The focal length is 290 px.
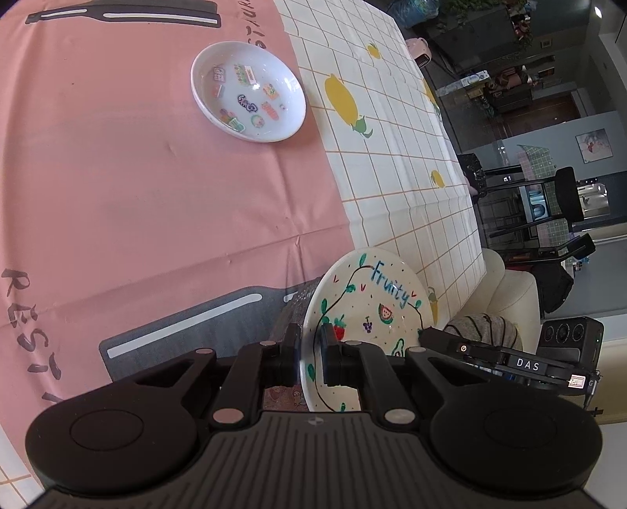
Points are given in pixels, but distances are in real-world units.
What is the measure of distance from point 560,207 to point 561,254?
0.405m

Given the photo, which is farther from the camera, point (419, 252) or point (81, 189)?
point (419, 252)

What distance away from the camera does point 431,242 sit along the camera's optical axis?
37.2 cm

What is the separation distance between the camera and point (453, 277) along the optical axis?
1.354 feet

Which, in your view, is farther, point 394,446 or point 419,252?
point 419,252

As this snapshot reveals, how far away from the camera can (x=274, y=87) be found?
0.693 ft

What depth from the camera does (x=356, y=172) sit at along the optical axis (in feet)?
0.914

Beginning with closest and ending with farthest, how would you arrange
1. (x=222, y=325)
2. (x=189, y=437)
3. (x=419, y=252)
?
(x=189, y=437) < (x=222, y=325) < (x=419, y=252)

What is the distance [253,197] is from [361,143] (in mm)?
160

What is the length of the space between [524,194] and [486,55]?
76.91 inches

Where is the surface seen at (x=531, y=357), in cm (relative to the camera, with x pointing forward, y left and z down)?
(17.3, -16.9, 7.5)

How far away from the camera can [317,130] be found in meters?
0.250

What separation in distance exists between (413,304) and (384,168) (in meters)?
0.170

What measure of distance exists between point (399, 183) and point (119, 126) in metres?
0.298

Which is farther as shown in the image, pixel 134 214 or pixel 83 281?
pixel 134 214

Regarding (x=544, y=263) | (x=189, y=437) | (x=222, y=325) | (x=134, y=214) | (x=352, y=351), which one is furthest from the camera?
(x=544, y=263)

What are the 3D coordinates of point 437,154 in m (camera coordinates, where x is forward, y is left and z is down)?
(0.451, -0.212, -0.186)

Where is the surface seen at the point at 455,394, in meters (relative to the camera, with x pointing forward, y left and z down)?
(0.063, -0.036, 0.034)

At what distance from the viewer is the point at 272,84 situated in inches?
8.26

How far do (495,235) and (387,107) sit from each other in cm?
229.2

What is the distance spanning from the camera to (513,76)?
3078 millimetres

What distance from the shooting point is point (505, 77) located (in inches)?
123.66

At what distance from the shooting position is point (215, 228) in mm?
173
